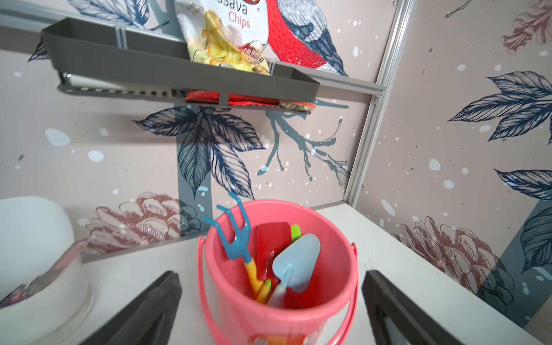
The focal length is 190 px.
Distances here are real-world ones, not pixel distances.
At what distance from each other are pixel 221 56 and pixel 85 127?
30.6 centimetres

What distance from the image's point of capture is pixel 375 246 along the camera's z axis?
578 millimetres

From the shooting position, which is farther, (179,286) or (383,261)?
(383,261)

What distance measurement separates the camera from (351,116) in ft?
2.39

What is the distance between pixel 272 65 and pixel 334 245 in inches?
14.84

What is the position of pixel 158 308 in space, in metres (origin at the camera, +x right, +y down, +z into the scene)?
(-0.046, 0.053, 0.078)

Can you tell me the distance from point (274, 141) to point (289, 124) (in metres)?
0.07

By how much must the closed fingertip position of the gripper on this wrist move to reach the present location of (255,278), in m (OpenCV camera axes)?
(-0.029, 0.131, 0.245)

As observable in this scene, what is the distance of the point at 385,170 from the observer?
28.32 inches

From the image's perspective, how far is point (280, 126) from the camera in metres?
0.60

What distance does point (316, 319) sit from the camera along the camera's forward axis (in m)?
0.19

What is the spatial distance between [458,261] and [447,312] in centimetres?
21.1

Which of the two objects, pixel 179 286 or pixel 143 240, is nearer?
pixel 179 286

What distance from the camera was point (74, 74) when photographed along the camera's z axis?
22.5cm

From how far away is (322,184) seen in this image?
30.75 inches

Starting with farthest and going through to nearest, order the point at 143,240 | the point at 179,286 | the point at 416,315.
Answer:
the point at 143,240 → the point at 179,286 → the point at 416,315

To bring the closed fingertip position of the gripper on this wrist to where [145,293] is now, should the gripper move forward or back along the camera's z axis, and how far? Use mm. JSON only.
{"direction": "back", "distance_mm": 19}

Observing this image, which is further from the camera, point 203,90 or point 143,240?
point 143,240

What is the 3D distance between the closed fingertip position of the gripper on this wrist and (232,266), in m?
0.27

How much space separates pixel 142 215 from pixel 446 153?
0.84 m

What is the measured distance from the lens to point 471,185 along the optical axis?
1.693 feet

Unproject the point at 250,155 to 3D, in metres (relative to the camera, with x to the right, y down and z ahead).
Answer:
(-0.065, -0.035, 0.585)

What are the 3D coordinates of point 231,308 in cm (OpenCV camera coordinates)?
(-4.4, 13.8, 20.5)

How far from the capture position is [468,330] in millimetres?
387

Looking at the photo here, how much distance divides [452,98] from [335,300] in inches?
24.68

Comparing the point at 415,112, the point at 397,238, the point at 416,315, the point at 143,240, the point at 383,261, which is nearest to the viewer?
the point at 416,315

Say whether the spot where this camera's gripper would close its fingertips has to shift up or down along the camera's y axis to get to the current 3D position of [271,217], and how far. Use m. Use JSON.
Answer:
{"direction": "down", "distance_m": 0.038}
